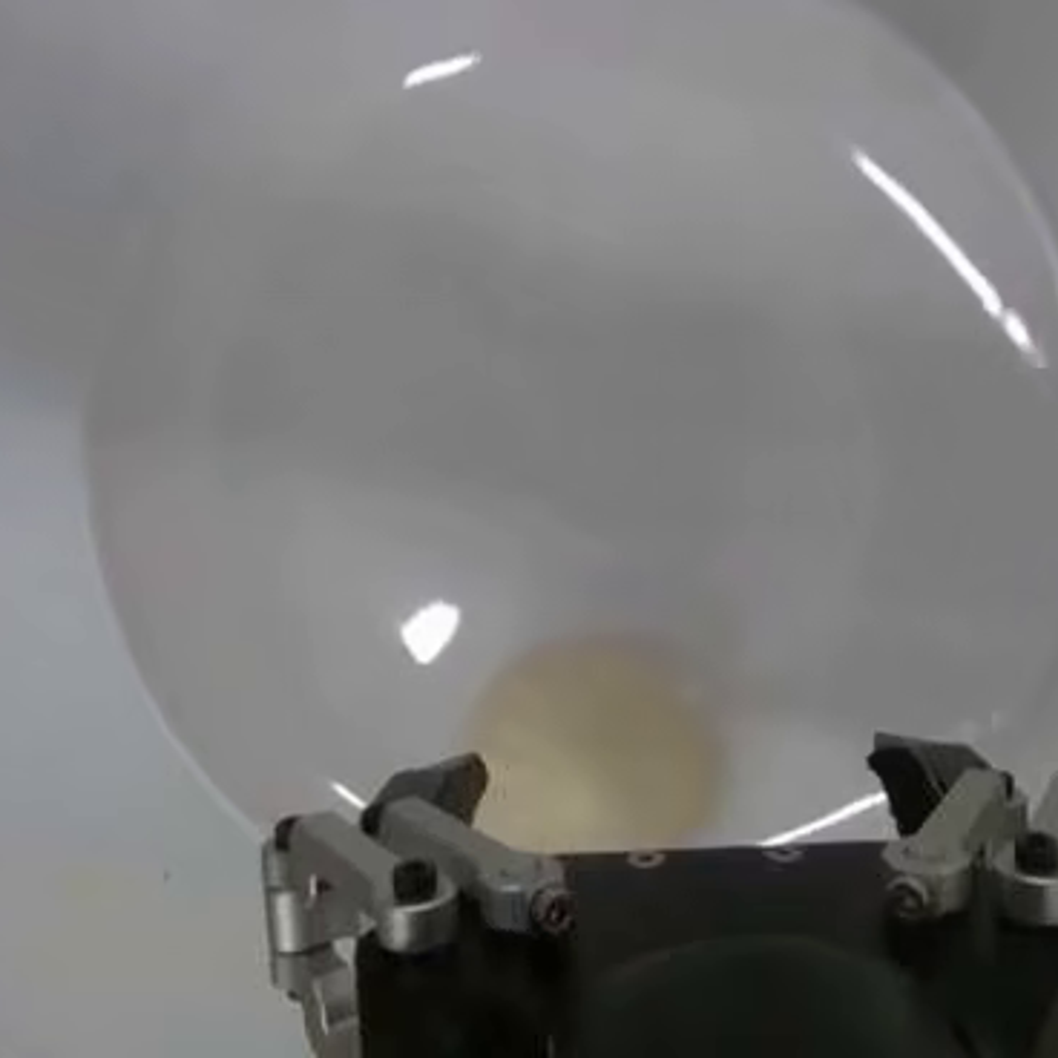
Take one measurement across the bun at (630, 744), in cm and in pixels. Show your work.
Physical span ≈ 8.3 cm
Edges: (467, 744), (720, 744)
Span in pixels = 720 − 467 = 253 px
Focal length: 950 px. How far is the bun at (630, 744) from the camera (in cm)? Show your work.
Distance from the camera = focal length × physical span / span in pixels = 950 × 8.3 / 253 = 31.2 cm
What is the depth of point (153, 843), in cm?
30.2
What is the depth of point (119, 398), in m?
0.288
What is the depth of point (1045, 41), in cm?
32.7
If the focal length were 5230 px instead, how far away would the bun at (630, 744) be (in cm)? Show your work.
Distance from the camera = focal length × physical span / span in pixels = 5230 × 8.3 / 253 = 171.6 cm
